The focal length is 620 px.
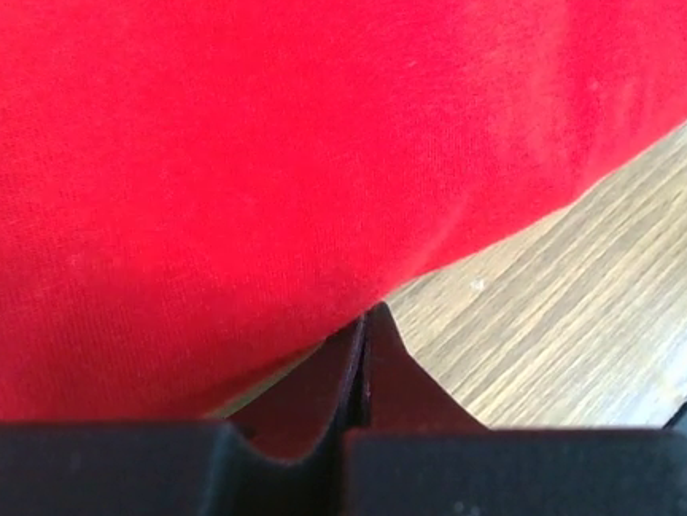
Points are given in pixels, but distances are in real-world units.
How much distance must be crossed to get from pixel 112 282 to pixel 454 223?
3.00 inches

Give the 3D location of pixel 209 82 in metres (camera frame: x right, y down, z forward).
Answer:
(-0.023, -0.031, 0.110)

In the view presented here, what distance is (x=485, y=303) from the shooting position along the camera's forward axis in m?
0.18

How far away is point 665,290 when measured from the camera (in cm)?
23.3

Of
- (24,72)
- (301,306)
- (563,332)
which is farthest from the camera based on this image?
(563,332)

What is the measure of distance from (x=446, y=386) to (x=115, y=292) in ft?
0.34

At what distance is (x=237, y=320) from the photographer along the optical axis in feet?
0.41

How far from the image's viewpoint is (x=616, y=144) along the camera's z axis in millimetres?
172

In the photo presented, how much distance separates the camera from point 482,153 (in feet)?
0.47

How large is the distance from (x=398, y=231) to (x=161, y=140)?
0.178ft

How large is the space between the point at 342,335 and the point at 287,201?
2.8cm

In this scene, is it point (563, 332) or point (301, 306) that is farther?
point (563, 332)

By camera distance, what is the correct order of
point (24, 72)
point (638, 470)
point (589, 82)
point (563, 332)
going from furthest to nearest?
point (563, 332) → point (589, 82) → point (24, 72) → point (638, 470)

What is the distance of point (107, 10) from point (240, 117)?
0.03 metres

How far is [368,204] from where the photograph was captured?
13.2 cm

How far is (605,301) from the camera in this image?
0.21 m

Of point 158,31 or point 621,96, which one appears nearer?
point 158,31

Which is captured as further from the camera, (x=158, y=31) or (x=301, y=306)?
(x=301, y=306)

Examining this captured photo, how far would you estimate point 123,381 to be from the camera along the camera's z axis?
117mm

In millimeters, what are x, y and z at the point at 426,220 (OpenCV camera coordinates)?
(19, -9, 141)

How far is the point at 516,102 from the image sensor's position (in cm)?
14.5

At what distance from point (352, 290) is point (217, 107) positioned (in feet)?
0.16

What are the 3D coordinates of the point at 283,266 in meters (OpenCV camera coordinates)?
(-0.012, 0.002, 0.125)
